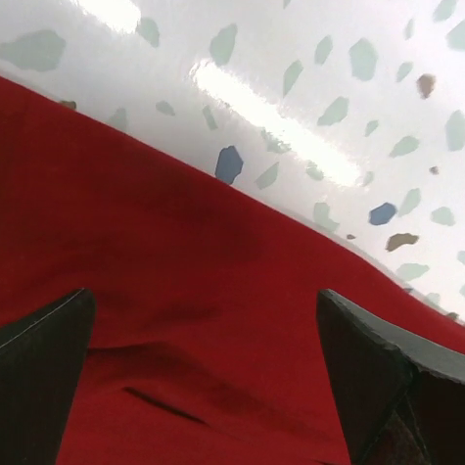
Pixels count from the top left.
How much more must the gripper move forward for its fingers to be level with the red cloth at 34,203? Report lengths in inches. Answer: 1.4in.
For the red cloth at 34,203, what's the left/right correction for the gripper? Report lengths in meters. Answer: Left by 0.072m.
